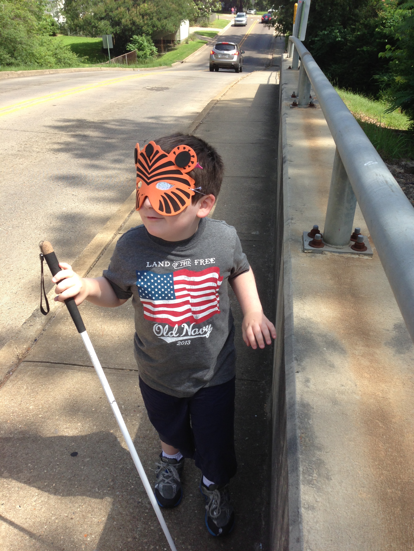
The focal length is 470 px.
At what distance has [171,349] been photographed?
1755 mm

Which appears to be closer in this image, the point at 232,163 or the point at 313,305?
the point at 313,305

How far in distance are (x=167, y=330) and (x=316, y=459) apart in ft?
2.36

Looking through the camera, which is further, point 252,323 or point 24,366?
point 24,366

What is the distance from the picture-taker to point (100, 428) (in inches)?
95.8

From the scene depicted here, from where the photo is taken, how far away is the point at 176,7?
4191 cm

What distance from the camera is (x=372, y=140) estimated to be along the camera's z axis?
19.2ft

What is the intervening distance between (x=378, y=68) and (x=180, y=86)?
9067 mm

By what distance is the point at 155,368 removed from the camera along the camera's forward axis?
5.98 feet

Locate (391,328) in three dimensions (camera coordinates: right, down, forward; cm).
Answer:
(67, 19, 169)

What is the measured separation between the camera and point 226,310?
6.15ft

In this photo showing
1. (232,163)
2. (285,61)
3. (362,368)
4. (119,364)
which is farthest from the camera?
(285,61)

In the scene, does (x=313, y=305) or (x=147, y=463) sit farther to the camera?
(x=147, y=463)

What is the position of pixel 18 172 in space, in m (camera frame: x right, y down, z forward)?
(-2.73, -1.50, 6.75)

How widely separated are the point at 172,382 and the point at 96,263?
2349 millimetres

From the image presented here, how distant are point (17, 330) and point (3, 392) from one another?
68cm

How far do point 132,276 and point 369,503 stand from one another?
41.4 inches

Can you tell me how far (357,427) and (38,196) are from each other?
17.5ft

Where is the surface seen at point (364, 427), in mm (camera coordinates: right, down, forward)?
(443, 429, 1308)

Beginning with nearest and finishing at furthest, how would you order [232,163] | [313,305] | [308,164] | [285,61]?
[313,305]
[308,164]
[232,163]
[285,61]

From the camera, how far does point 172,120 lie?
32.4 feet

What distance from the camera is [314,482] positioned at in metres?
1.17

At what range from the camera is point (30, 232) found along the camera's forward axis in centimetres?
482
